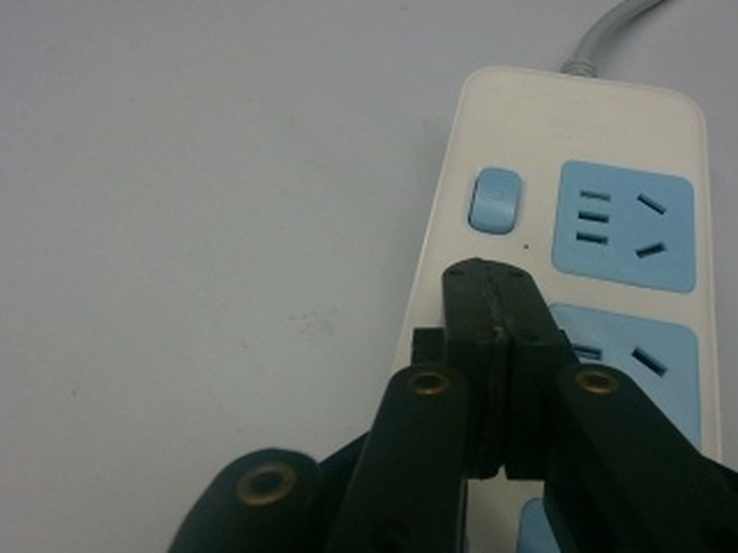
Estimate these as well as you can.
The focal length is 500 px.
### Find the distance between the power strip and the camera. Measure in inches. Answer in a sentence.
From the viewpoint of this photo, the power strip is 5.0 inches away.

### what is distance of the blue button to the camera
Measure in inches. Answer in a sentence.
From the viewpoint of this photo, the blue button is 5.0 inches away.

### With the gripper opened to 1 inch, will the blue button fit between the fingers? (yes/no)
yes

